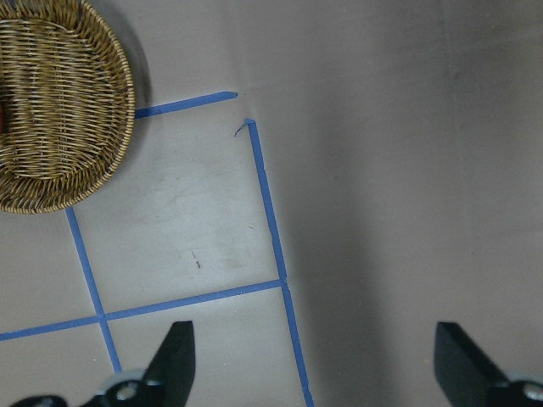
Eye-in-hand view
[request] How far apart are the point at column 240, row 70 and the point at column 375, row 330 in real space, point to point? Tell me briefly.
[reply] Approximately 36.7 cm.
[request] The point at column 306, row 378 or the point at column 240, row 70: which one is farther away from the camera? Tell me briefly.
[reply] I'd go with the point at column 306, row 378.
[request] Compute the depth of the point at column 375, row 330 in camera coordinates. Tell me briefly.
[reply] Maybe 52.1 cm.
[request] Can you estimate how far the point at column 345, row 307 is from the point at column 119, row 294? Tell me briefly.
[reply] Around 29.0 cm, point to point.
[request] What's the depth of the point at column 429, row 315 in this frame? Tell me briefly.
[reply] 51.8 cm from the camera.
